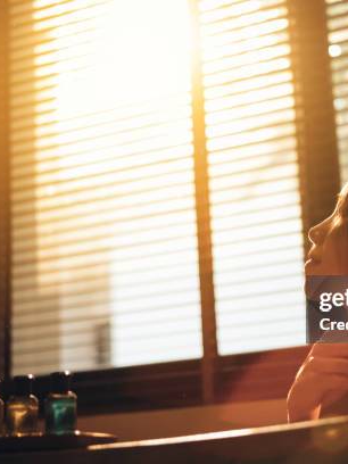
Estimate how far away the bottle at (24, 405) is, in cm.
153.4
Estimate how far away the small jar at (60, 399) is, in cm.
146.7
